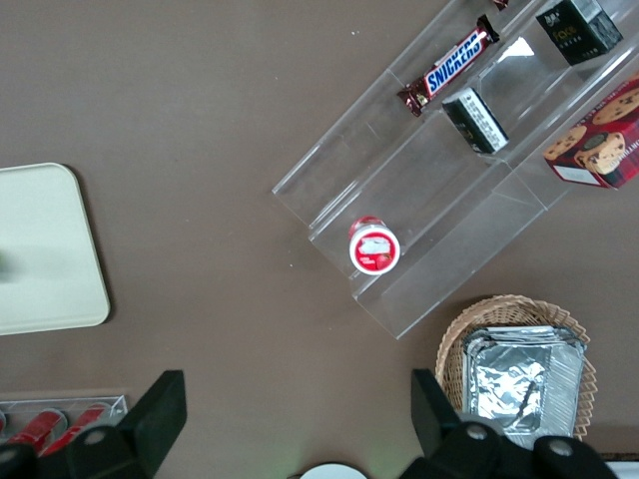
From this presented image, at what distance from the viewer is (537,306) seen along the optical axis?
569mm

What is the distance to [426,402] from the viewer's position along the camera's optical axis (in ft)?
0.371

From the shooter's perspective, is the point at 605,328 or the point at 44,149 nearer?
the point at 44,149

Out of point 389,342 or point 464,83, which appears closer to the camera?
point 464,83

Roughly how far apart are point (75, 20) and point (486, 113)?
56.4 centimetres

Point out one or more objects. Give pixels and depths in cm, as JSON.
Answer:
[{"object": "tray", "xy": [46, 250], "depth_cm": 60.9}]

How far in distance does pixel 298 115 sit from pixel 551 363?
0.521 m

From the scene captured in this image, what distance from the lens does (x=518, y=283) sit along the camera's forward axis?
60.5 centimetres

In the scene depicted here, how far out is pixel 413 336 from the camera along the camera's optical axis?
0.630 meters

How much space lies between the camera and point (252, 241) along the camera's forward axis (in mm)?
601

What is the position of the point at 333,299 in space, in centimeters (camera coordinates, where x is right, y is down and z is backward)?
(1.6, 9.6, -61.9)

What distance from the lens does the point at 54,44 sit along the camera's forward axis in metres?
0.542

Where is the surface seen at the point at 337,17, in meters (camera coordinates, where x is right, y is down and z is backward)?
(0.019, -0.306, -0.524)

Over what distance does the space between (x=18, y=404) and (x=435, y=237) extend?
2.515 feet

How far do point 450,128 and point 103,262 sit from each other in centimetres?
55.8

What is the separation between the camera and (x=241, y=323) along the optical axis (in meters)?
0.633

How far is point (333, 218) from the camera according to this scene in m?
0.510
